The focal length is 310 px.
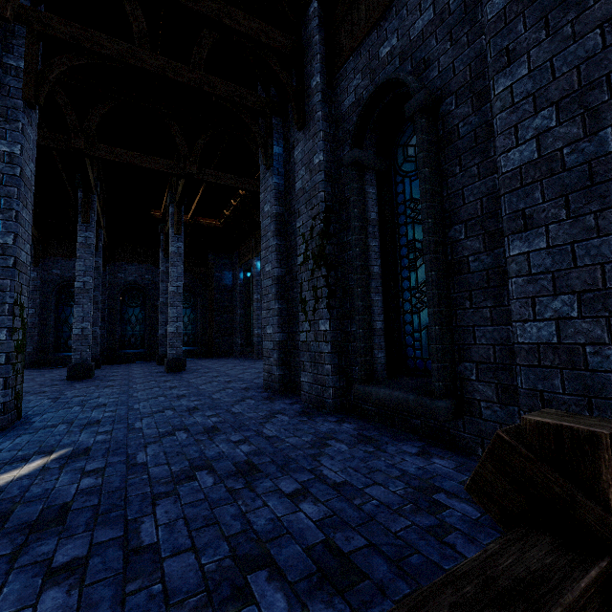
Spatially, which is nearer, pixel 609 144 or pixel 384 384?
pixel 609 144

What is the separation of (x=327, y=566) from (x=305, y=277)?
4.50 meters

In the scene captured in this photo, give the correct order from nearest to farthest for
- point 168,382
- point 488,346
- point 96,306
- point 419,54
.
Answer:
point 488,346
point 419,54
point 168,382
point 96,306

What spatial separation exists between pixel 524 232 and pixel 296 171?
4.61 m

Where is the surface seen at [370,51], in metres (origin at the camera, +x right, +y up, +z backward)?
(0.99, 3.92, -4.71)

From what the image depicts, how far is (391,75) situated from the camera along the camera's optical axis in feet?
12.9

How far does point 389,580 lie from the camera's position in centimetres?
159

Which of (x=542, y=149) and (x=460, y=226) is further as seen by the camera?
(x=460, y=226)

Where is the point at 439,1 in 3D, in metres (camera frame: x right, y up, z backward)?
(1.59, 3.64, -3.65)

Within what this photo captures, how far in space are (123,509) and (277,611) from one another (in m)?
1.56

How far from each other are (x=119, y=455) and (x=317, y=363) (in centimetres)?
305

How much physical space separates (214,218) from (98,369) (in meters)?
10.9

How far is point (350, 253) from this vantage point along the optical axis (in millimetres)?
5039

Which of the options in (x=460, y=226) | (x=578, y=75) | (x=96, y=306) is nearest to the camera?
(x=578, y=75)

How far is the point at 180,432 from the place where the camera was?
13.8 ft

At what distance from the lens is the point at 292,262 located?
688cm

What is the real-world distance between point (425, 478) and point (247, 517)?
155 centimetres

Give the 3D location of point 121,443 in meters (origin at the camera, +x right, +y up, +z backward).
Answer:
(-2.32, -1.73, -3.86)

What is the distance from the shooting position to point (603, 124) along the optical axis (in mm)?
2133

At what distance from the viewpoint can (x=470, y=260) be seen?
3.25 meters

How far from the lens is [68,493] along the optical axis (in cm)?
261

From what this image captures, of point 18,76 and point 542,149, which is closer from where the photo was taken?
point 542,149

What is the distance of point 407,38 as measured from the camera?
13.3ft
